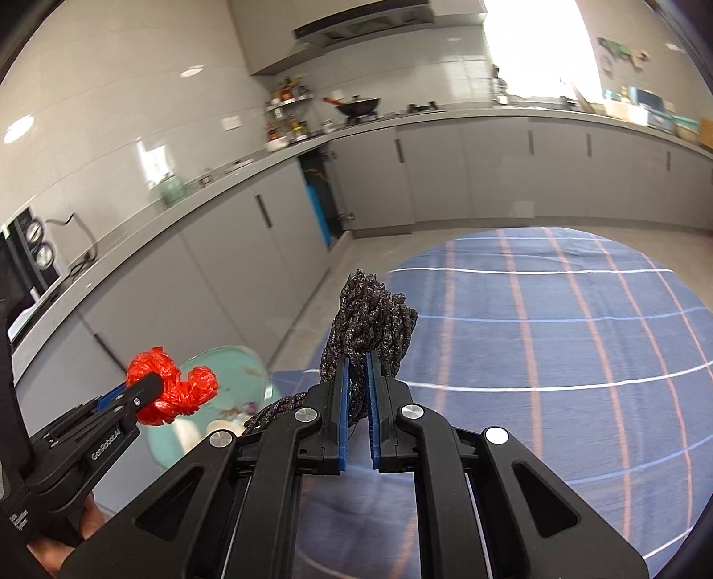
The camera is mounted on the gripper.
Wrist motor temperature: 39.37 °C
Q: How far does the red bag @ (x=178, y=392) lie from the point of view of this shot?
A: 0.169 m or so.
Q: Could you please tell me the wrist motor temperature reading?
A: 39.37 °C
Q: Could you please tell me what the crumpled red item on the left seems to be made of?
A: It seems to be made of thin, shiny plastic.
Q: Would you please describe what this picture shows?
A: A gripper holds a dark, sparkly bundle of cord or fabric in a kitchen with grey cabinets, beside a surface covered with a blue checked cloth.
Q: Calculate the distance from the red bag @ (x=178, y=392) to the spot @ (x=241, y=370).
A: It's about 0.252 m.
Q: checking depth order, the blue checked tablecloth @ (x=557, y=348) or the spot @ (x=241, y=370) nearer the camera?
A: The blue checked tablecloth is nearer.
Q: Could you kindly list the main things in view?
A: In view are black gripper jaws, a dark sparkly bundle, a crumpled red plastic item, a pale green container, a blue checked cloth, grey cabinets, a wok and a range hood.
